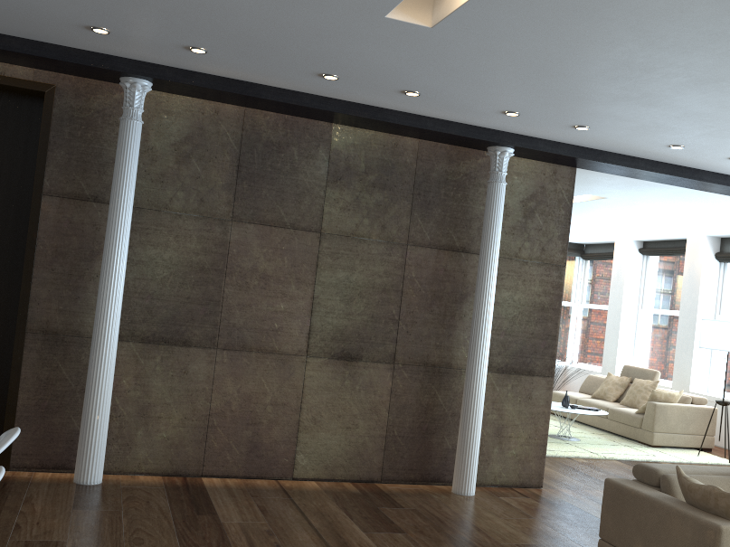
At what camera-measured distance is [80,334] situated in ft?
19.5

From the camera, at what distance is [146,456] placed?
20.0 ft

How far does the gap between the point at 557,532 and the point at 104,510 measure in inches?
123

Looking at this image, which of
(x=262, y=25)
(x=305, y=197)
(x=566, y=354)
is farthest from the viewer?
(x=566, y=354)

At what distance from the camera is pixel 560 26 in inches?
159

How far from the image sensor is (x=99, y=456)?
18.8ft

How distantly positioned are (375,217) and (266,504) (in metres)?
2.44

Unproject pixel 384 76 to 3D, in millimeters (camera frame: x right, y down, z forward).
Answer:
(133, -1306, 5317)

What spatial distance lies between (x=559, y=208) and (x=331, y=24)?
11.3 feet

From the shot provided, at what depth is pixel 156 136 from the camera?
6.11 metres

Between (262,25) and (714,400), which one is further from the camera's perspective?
(714,400)

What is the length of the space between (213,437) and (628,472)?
456cm

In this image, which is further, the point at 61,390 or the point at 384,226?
the point at 384,226

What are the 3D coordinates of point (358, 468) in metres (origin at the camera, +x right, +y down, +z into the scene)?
(-0.05, 1.61, 6.61)

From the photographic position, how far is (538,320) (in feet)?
23.3

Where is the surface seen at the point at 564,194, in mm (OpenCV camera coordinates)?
(1790, -707, 7176)

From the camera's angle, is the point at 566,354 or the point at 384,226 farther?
the point at 566,354

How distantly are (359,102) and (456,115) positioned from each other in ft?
2.46

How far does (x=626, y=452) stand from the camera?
9.51 meters

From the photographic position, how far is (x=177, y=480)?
239 inches

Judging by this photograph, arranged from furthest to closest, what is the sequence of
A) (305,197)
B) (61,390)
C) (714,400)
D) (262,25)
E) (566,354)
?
(566,354), (714,400), (305,197), (61,390), (262,25)

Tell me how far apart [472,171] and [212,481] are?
333cm

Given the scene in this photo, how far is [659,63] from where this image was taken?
14.5 feet
